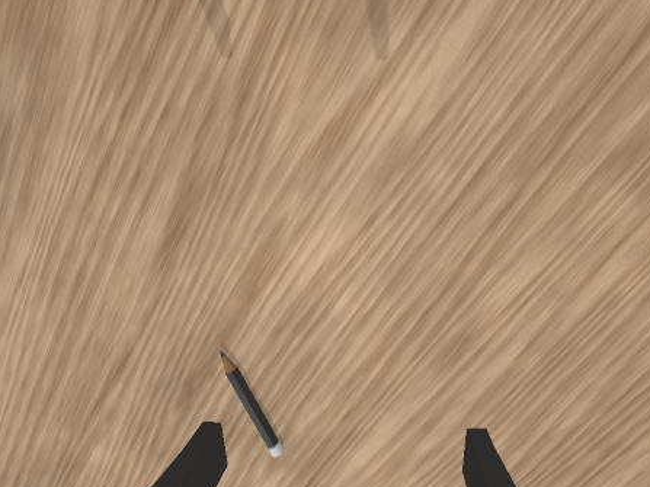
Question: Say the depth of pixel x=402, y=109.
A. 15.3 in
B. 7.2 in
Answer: B

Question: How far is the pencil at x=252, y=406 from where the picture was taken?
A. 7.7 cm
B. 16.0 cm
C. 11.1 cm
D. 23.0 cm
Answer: D

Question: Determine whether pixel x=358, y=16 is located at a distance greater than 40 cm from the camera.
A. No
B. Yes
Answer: A

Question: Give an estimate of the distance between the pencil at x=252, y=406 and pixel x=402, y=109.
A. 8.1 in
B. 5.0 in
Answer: A

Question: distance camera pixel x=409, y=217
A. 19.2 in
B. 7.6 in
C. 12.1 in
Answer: B

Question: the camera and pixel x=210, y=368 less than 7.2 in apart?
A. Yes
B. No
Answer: B

